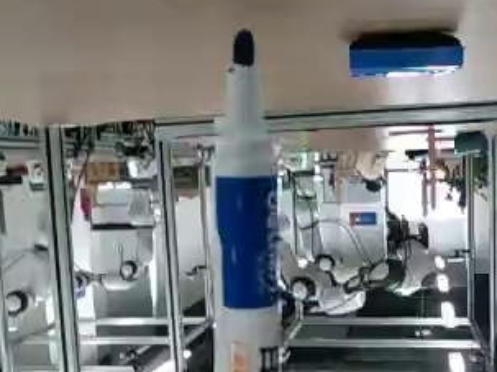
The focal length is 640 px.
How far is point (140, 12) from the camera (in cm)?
46.4
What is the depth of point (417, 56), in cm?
59.7
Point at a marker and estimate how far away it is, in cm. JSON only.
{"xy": [245, 161], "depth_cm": 12.8}
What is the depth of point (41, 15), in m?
0.460
